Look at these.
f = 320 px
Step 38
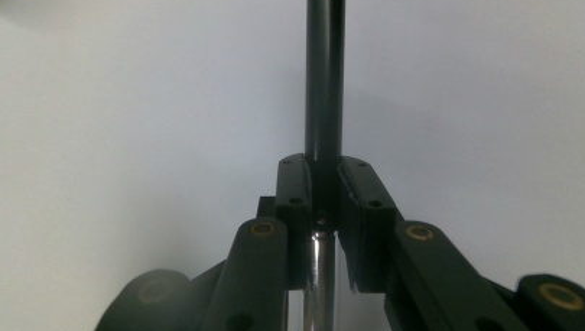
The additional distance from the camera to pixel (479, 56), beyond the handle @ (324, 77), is 6.3 centimetres.
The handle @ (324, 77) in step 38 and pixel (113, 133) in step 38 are 14.6 centimetres apart.
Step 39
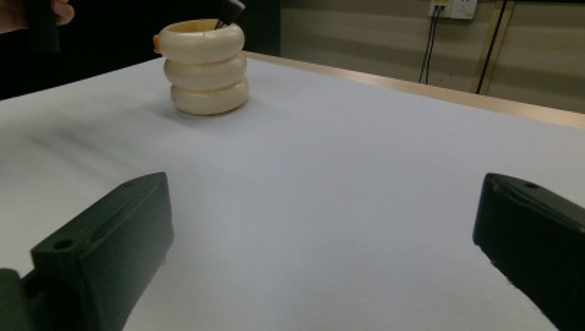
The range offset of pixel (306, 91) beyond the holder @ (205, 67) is 9.0 centimetres.
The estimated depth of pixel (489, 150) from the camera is 30.4 centimetres.
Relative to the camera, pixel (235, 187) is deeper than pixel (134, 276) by 20.0 centimetres.
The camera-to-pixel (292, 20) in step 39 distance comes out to 163.9 centimetres.
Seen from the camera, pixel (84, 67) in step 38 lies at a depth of 18.4 centimetres.
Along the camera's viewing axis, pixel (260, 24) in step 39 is 134.3 centimetres out.
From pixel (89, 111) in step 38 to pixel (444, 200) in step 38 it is 19.5 centimetres.
